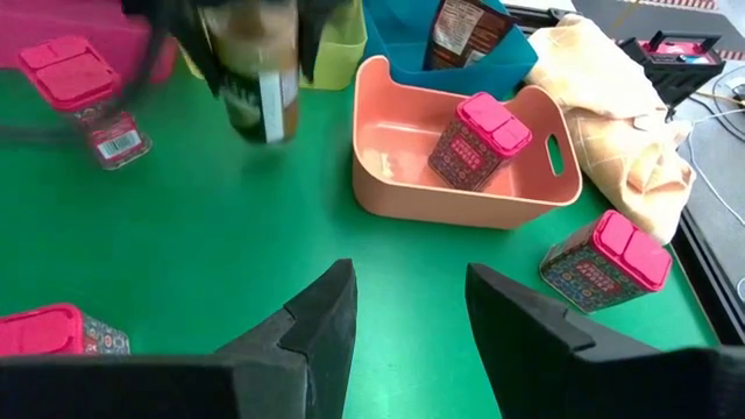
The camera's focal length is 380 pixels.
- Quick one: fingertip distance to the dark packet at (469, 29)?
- ~38.2 cm
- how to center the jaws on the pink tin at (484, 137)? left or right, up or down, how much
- right by 8.2 cm, up by 0.1 cm
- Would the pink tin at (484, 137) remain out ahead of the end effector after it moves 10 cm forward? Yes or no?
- yes
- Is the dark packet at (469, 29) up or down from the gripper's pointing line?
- up
